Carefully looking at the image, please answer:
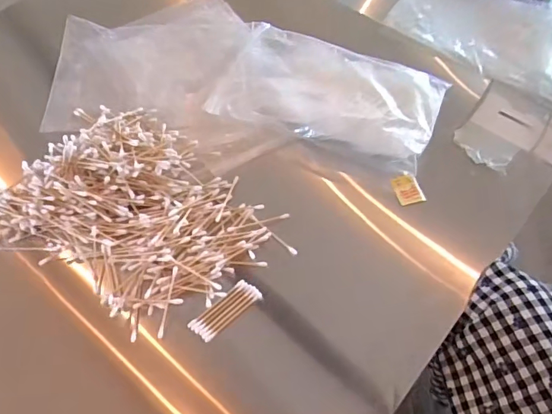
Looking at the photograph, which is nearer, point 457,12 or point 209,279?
point 209,279

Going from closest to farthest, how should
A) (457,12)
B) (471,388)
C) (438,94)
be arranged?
(471,388) < (438,94) < (457,12)

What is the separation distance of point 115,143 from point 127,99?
11.9 centimetres

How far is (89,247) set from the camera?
1.618 ft

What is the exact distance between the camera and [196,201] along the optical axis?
1.695 ft

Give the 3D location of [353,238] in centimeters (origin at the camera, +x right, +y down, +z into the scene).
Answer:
(10.5, 4.3, 61.7)

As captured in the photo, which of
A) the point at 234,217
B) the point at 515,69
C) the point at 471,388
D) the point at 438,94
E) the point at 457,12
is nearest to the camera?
the point at 471,388

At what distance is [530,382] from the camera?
389mm

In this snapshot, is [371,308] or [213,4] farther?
[213,4]

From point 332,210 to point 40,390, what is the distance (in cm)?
106.1

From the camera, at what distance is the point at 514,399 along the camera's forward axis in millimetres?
393

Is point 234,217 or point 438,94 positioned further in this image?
point 438,94

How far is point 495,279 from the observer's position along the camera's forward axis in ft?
1.503

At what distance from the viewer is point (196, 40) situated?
67.4cm

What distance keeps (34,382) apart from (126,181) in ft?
3.449

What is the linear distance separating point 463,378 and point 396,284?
170mm

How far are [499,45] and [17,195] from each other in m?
0.678

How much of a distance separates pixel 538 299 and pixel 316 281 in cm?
28.9

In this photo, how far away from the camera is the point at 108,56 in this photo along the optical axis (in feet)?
2.159

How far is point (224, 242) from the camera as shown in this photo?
0.495 meters

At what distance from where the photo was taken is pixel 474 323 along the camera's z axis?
0.441 metres

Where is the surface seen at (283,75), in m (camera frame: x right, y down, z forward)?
(0.010, -0.175, 0.605)

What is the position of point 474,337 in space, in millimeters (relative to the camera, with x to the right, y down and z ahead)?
(191, 125, 437)
